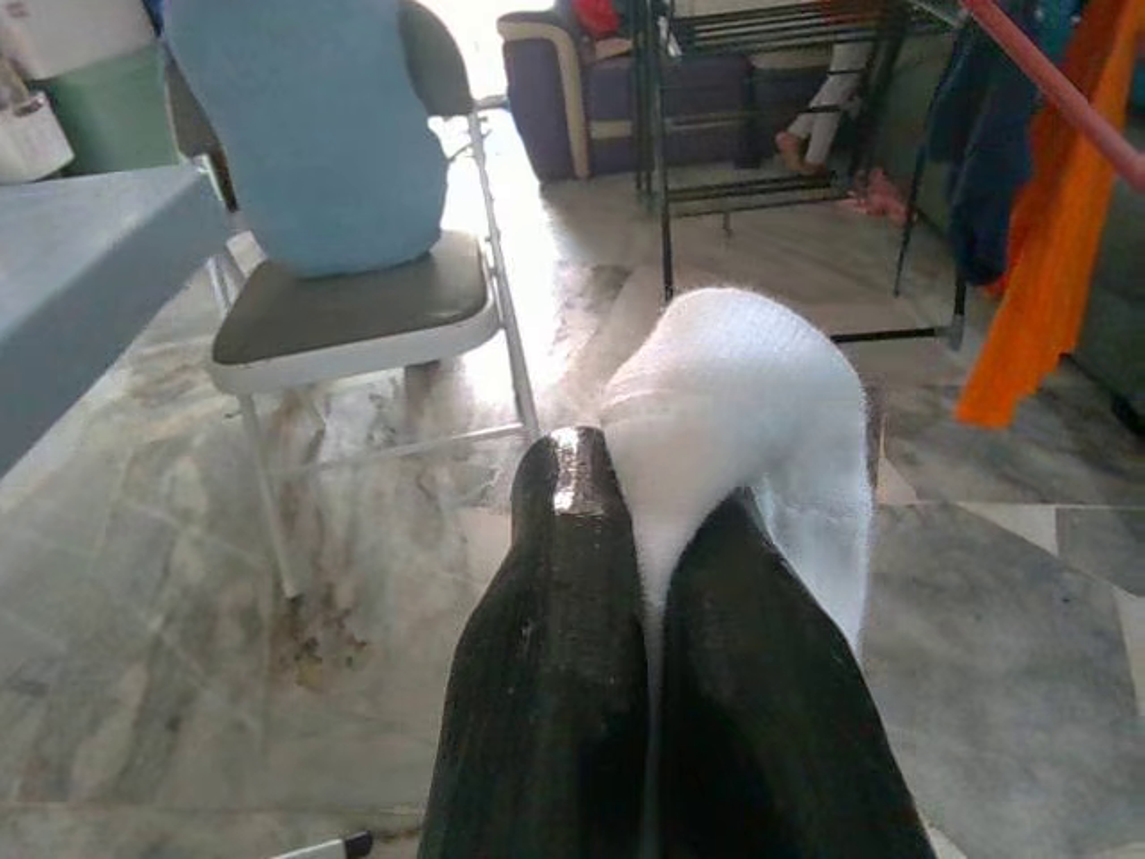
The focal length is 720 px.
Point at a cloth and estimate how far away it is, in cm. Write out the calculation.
Location: (305, 90)
Endpoints: (225, 149), (414, 92)
Size in pixels = sqrt((414 - 225)**2 + (149 - 92)**2) = 197 px
Real size ~ 25.4 cm
Depth = focal length * real size / size in pixels = 720 * 25.4 / 197 = 92.8 cm
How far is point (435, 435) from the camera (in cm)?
130.8
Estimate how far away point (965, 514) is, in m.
1.04
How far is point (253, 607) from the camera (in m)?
1.06
